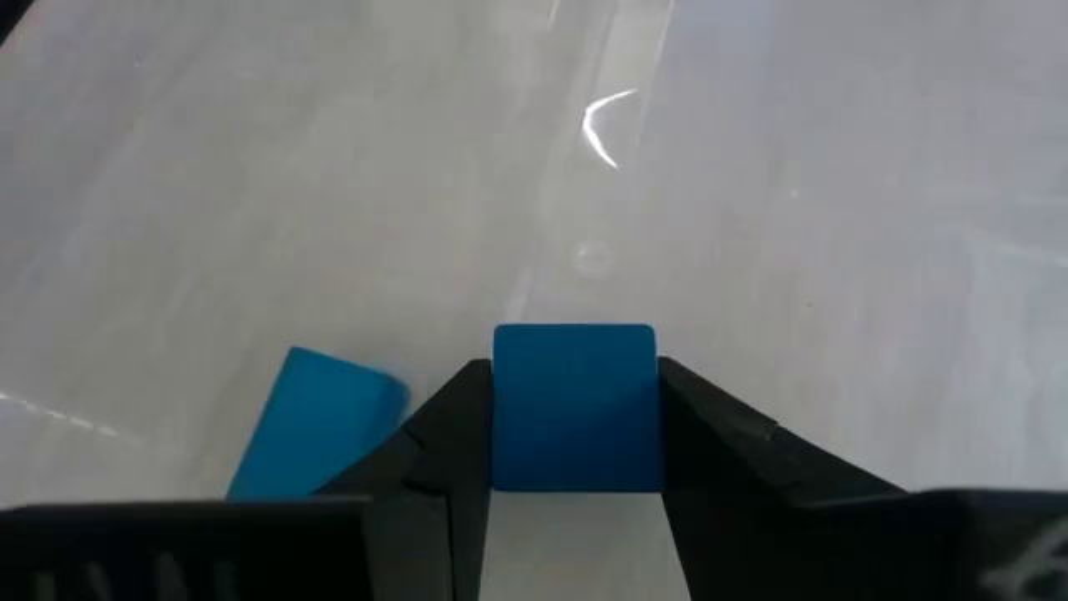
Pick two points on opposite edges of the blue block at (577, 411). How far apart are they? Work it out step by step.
Actual size ≈ 2.8 cm
Edges: (577, 326), (577, 489)
Size in pixels = 489 − 326 = 163 px
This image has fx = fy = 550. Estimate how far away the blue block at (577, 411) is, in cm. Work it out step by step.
Depth = focal length × actual size ÷ size in pixels = 550 × 2.8 ÷ 163 = 9.4 cm
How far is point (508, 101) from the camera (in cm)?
13.9
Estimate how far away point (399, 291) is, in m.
0.124
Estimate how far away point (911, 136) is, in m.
0.133
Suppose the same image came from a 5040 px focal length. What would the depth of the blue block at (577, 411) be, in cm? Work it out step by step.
Depth = focal length × actual size ÷ size in pixels = 5040 × 2.8 ÷ 163 = 86.6 cm
